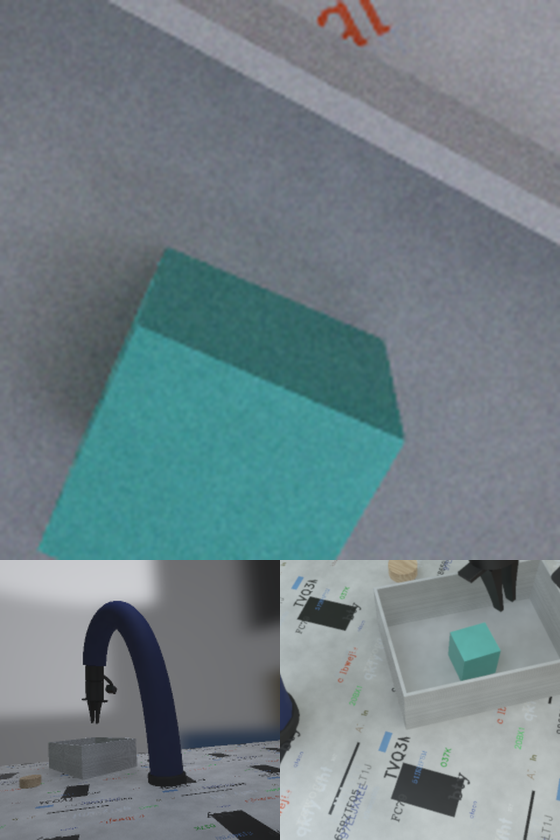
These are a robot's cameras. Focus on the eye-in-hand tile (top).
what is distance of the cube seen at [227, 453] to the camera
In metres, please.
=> It's roughly 0.223 metres from the lens.
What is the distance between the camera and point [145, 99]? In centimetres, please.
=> Around 25.7 centimetres.
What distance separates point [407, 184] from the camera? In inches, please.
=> 10.3 inches from the camera.
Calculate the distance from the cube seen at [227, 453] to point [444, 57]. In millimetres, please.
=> 97 millimetres or so.
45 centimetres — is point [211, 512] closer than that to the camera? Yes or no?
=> yes
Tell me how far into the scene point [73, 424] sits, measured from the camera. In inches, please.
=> About 11.0 inches.
